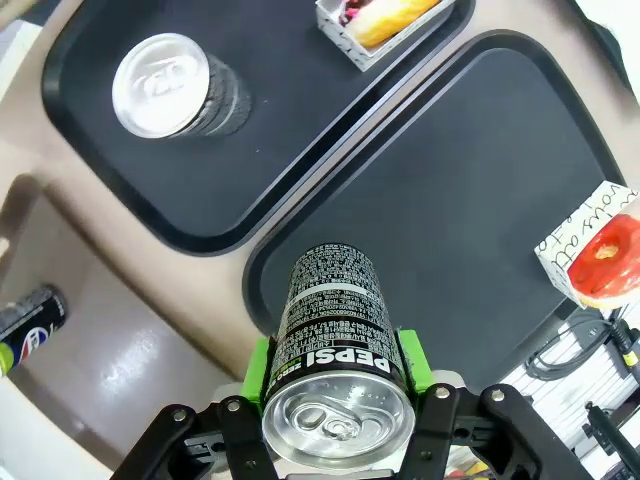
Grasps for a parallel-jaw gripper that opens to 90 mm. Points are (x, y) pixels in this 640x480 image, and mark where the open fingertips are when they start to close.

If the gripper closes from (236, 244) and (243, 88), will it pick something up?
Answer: No

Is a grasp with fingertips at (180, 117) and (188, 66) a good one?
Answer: No

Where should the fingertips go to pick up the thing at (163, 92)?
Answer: [[162, 154], [202, 28]]

